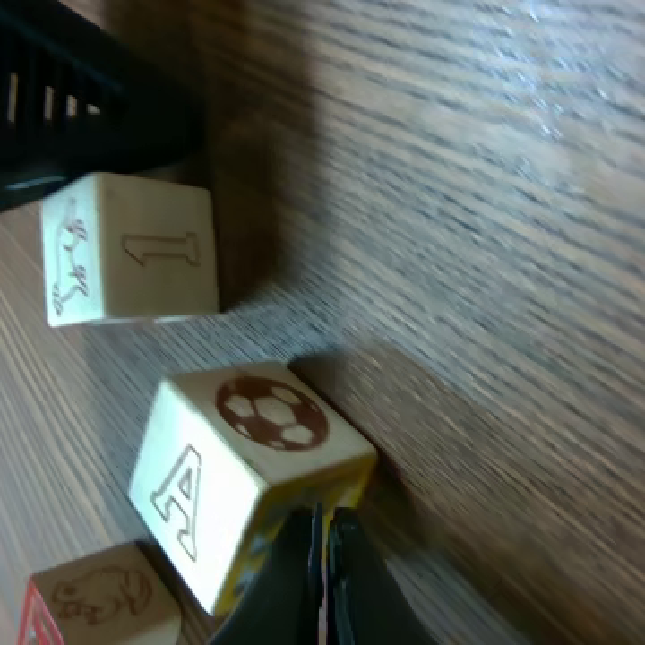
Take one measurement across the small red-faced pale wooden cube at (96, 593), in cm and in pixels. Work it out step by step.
Physical size: about 3.6 cm
Endpoints: (27, 593), (169, 593)
Apparent size = 169 - 27 = 142 px
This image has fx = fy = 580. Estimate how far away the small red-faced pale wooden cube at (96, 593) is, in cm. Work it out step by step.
Distance = focal length * physical size / apparent size = 580 * 3.6 / 142 = 14.7 cm
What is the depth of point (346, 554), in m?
0.07
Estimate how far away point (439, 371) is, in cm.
9.8
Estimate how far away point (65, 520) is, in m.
0.21
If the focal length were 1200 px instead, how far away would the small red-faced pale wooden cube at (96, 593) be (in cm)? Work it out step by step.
Distance = focal length * physical size / apparent size = 1200 * 3.6 / 142 = 30.4 cm
